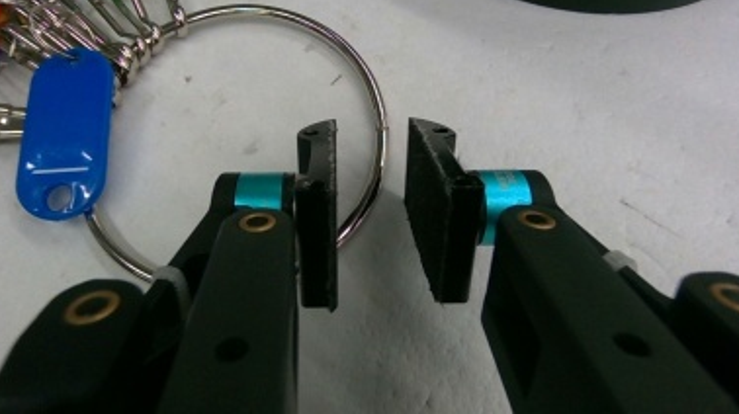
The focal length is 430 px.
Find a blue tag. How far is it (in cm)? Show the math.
Location: (63, 159)
Opposite edges: (24, 130), (107, 138)
Span in the image = √((107 - 24)² + (138 - 130)²) = 83 px
True span ≈ 2.1 cm
Distance = focal length × true span / span in the image = 430 × 2.1 / 83 = 10.9 cm
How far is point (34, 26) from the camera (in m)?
0.12
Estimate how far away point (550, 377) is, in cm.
5.2
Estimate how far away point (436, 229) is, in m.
0.08
